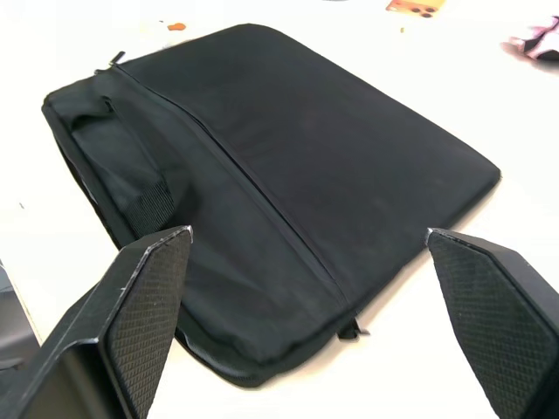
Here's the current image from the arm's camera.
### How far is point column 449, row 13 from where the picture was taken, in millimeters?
approx. 493 millimeters

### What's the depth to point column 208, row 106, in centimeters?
approx. 32.7 centimeters

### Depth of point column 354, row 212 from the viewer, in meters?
approx. 0.246 meters

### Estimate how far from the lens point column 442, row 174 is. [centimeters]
approx. 27.0 centimeters

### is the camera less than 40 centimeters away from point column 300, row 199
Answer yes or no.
yes

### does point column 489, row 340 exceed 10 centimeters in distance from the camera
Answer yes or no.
no

